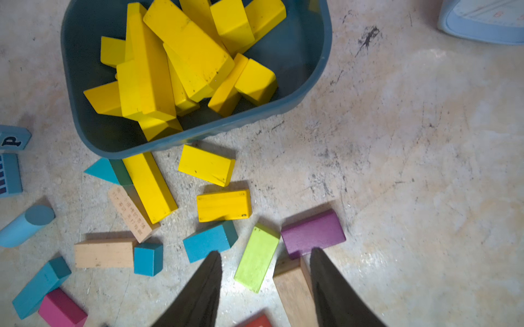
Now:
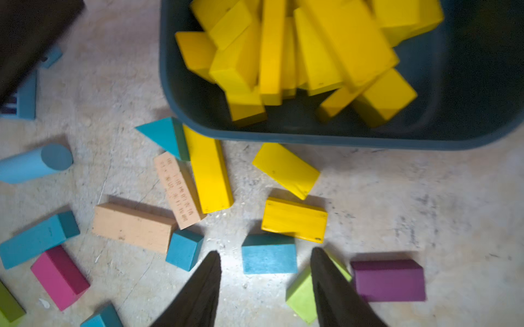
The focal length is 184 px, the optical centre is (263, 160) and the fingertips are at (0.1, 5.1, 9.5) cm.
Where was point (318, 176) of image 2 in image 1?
[235, 163]
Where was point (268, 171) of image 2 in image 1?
[191, 172]
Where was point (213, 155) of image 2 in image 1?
[149, 174]
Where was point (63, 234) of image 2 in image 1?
[56, 276]
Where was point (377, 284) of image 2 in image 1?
[302, 239]
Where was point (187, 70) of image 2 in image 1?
[100, 115]
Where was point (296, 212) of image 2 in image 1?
[221, 198]
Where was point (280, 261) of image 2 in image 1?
[215, 243]
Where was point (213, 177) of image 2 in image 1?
[153, 191]
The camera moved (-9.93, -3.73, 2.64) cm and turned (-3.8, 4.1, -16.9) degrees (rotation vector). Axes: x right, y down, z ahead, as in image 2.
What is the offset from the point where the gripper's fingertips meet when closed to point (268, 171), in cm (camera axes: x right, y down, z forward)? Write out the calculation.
Match in image 1: (191, 172)
Lens distortion: small
Corrected for the turn = (191, 172) rotated by (3.8, -4.1, 16.9) degrees = (177, 136)
Disparity in x = 177 − 268 = -91 px
Pixels from centre = 177 − 263 = -86 px
Depth = (focal length × move right − pixels from centre × move ahead) / disparity = (184 × (-9.93) − (-86) × 2.64) / (-91) = (-1827.12 − (-227.04)) / (-91) = -1600.08 / (-91) = 17.6 cm
Right of the camera = (x − centre x) × depth / focal length = (268 − 263) × 17.6 / 184 = 0.5 cm
Down from the camera = (y − centre y) × depth / focal length = (171 − 160) × 17.6 / 184 = 1.1 cm
Offset = (right, down, depth) − fingertips = (0.5, 1.1, 17.6) − (0.1, 5.1, 9.5) = (0.4, -4.0, 8.1) cm
Between the fingers? no
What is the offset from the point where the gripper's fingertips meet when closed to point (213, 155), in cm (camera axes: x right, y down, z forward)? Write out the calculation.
Match in image 1: (149, 174)
Lens distortion: small
Corrected for the turn = (149, 174) rotated by (3.8, -4.1, 16.9) degrees = (132, 125)
Disparity in x = 132 − 213 = -81 px
Pixels from centre = 132 − 263 = -131 px
Depth = (focal length × move right − pixels from centre × move ahead) / disparity = (184 × (-9.93) − (-131) × 2.64) / (-81) = (-1827.12 − (-345.84)) / (-81) = -1481.28 / (-81) = 18.3 cm
Right of the camera = (x − centre x) × depth / focal length = (213 − 263) × 18.3 / 184 = -5.0 cm
Down from the camera = (y − centre y) × depth / focal length = (155 − 160) × 18.3 / 184 = -0.5 cm
Offset = (right, down, depth) − fingertips = (-5.0, -0.5, 18.3) − (0.1, 5.1, 9.5) = (-5.1, -5.6, 8.8) cm
Between the fingers? no
